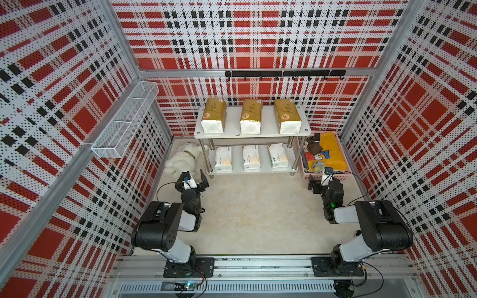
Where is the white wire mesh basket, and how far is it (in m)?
(123, 126), 0.757 m
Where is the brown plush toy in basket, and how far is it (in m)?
(314, 148), 1.044 m
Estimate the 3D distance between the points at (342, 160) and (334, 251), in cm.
50.7
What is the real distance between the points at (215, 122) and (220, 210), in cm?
45.6
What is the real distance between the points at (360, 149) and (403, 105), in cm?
35.3
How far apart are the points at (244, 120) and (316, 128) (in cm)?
71.7
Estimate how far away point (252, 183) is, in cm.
102.3
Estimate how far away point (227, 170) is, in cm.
97.6
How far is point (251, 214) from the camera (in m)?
0.901
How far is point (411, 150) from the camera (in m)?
0.750
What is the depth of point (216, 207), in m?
0.923
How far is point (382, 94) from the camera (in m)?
0.917
